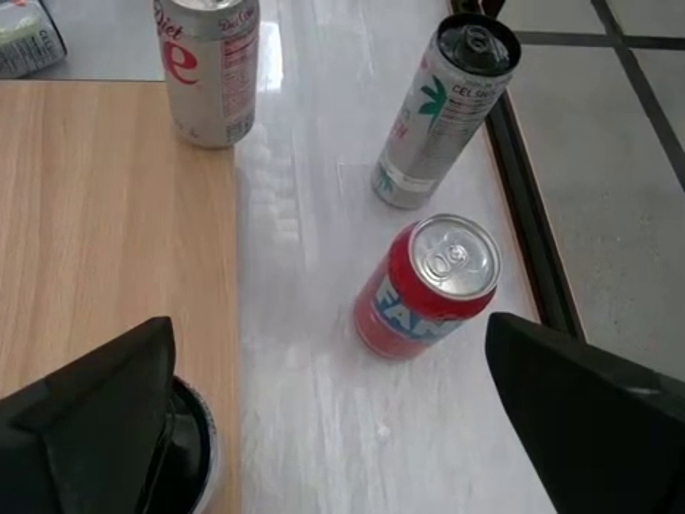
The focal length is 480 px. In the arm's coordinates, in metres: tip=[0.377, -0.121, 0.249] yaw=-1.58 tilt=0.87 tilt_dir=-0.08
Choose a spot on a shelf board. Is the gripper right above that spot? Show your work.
Shelf board: pixel (81, 250)
Where the gripper would land: (269, 466)
Gap right in the picture ~ -0.137 m
Gap up in the picture ~ 0.131 m
Picture right, in the arm's axes = (cos(yaw), sin(yaw)) = (cos(-1.58), sin(-1.58)) = (-0.009, -1.000)
Picture up, in the arm's axes = (-sin(yaw), cos(yaw)) = (1.000, -0.009)
Move = gap right * picture right + gap up * picture up = -0.137 * (-0.009, -1.000) + 0.131 * (1.000, -0.009) = (0.132, 0.136) m
New position = tip + move = (0.377, -0.121) + (0.132, 0.136) = (0.509, 0.015) m
Length of the move = sqrt(0.132**2 + 0.136**2) = 0.190 m
Lined up (within 0.02 m)? 0.190 >= 0.02, so no
